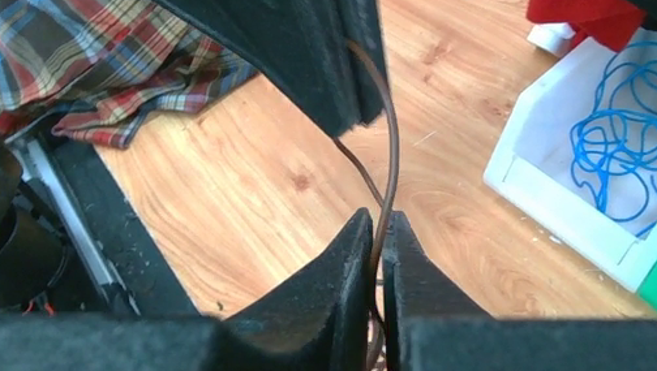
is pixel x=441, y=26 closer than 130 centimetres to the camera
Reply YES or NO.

YES.

